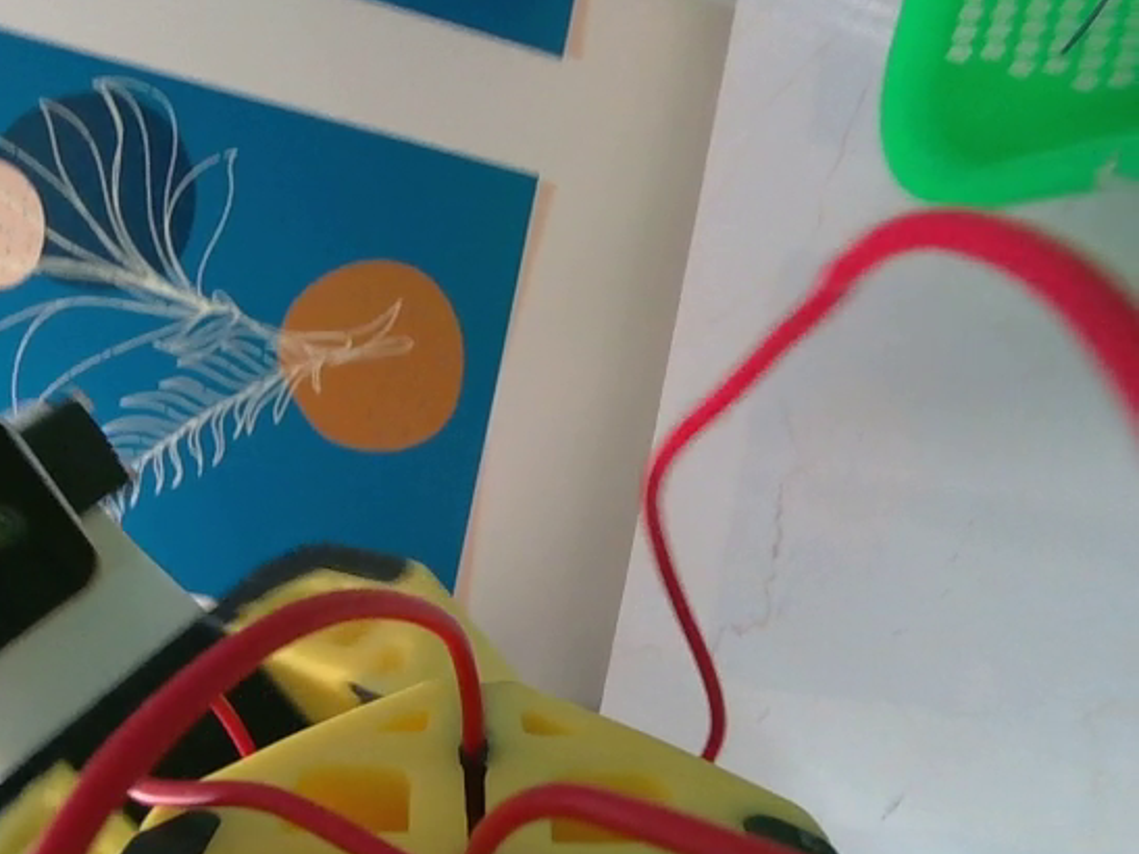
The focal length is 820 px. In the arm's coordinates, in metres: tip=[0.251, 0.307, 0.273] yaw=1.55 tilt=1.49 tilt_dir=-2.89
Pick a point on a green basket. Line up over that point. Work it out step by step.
Green basket: pixel (1002, 109)
Going straight down, the gripper lands: right of the image
Offset right in the image ≈ 0.031 m (measured in the arm's xy plane; from this camera angle, the point appears left of the landing spot)
Offset up in the image ≈ 0.255 m
Image right, in the arm's axes = (cos(yaw), sin(yaw)) = (cos(1.55), sin(1.55)) = (0.021, 1.000)
Image up, in the arm's axes = (-sin(yaw), cos(yaw)) = (-1.000, 0.021)
Move = offset right × image right + offset up × image up = 0.031 × (0.021, 1.000) + 0.255 × (-1.000, 0.021) = (-0.254, 0.036) m
Goal = tip + move = (0.251, 0.307) + (-0.254, 0.036) = (-0.003, 0.343) m
Length of the move = √((-0.254)² + 0.036²) = 0.257 m
Lined up before the move (within 0.02 m)? 0.257 ≥ 0.02, so no
